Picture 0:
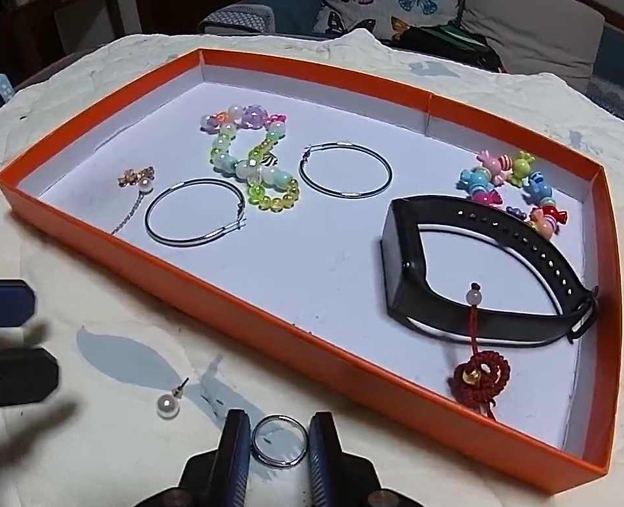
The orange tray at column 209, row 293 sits 4.7 inches from the camera.
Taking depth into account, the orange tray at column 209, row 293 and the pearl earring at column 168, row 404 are 1.6 inches apart.
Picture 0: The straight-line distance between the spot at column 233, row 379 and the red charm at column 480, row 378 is 3.3 inches.
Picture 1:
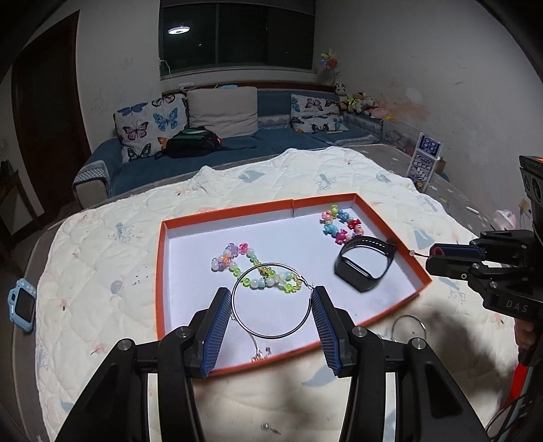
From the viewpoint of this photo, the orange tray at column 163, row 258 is 8.6 inches away.
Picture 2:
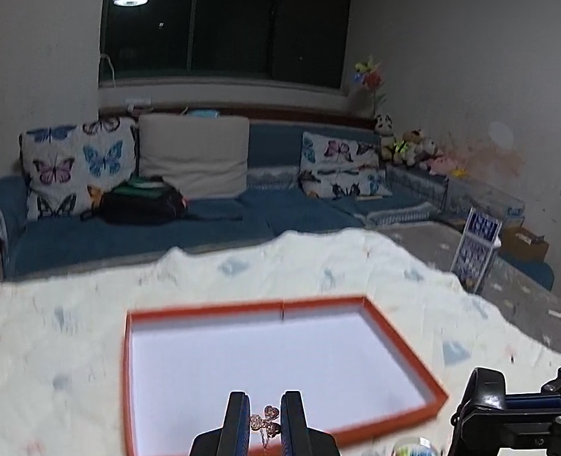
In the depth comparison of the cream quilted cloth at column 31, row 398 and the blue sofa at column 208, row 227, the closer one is the cream quilted cloth.
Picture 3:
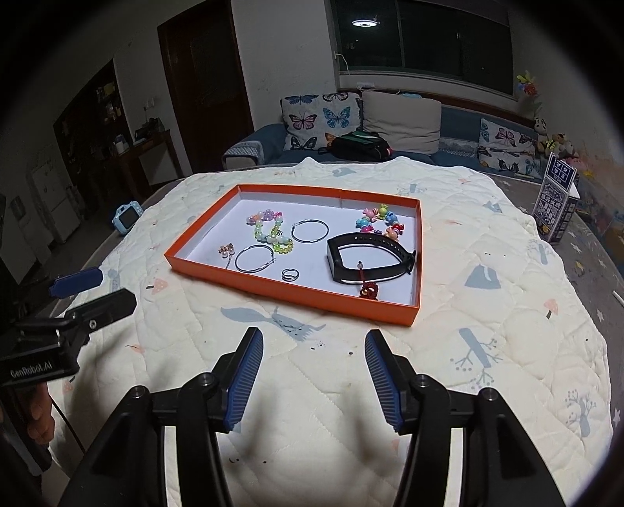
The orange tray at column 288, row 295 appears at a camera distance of 8.8 inches.
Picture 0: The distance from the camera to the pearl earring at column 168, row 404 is 4.7 inches.
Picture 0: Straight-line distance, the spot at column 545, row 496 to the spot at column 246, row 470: 3.9 inches.
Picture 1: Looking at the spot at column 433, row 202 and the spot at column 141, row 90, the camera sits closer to the spot at column 433, row 202.
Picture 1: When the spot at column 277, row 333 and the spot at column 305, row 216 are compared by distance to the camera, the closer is the spot at column 277, row 333.
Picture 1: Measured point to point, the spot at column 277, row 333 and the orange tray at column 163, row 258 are 5.9 inches apart.
